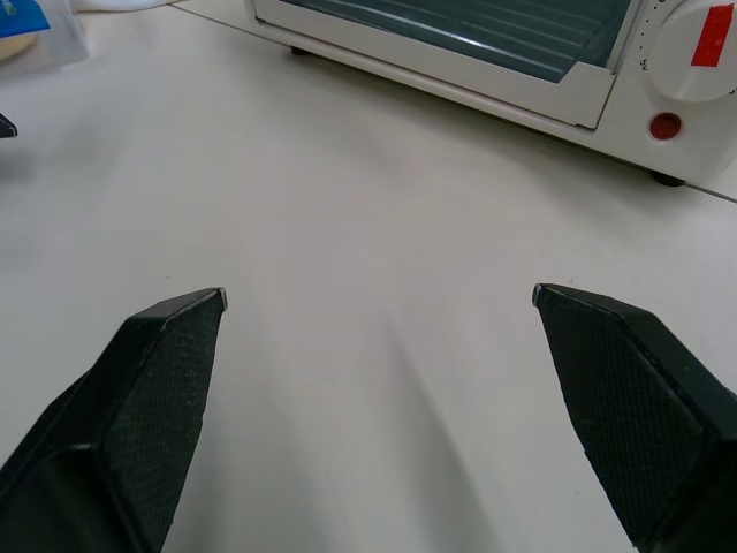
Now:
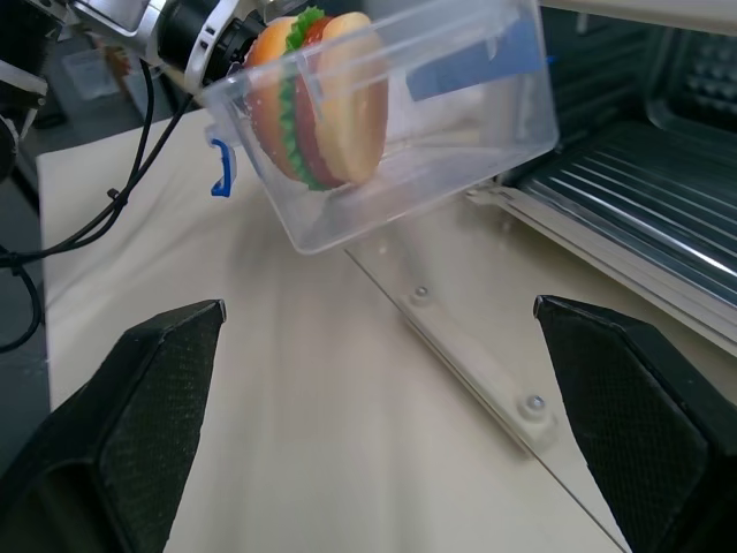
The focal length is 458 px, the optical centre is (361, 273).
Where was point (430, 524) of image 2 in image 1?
[215, 366]
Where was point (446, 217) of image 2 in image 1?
[222, 72]
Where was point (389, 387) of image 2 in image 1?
[158, 242]
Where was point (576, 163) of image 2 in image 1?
out of view
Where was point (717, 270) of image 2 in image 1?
[491, 52]
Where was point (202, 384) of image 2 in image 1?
on the gripper
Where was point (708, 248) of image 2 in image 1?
[482, 37]
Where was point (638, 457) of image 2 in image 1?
on the gripper
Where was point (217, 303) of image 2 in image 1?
on the gripper
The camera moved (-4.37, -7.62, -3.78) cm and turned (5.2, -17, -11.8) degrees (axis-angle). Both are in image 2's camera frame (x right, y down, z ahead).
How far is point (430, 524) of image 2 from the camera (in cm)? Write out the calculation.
In image 1: (215, 366)
Lens distortion: small
Corrected for the turn = (215, 366) rotated by (-5.2, 17, 11.8) degrees = (334, 387)
Shift in y = 387 − 524 = -137 px
Pixels from centre = 387 − 273 = 114 px
Depth = (focal length × move down − pixels from centre × move ahead) / shift = (458 × (-7.62) − 114 × (-3.78)) / (-137) = (-3489.96 − (-430.92)) / (-137) = -3059.04 / (-137) = 22.3 cm
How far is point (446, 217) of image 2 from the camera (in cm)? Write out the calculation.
In image 1: (222, 72)
Lens distortion: small
Corrected for the turn = (222, 72) rotated by (-5.2, 17, 11.8) degrees = (400, 116)
Shift in y = 116 − 217 = -101 px
Pixels from centre = 116 − 273 = -157 px
Depth = (focal length × move down − pixels from centre × move ahead) / shift = (458 × (-7.62) − (-157) × (-3.78)) / (-101) = (-3489.96 − 593.46) / (-101) = -4083.42 / (-101) = 40.4 cm
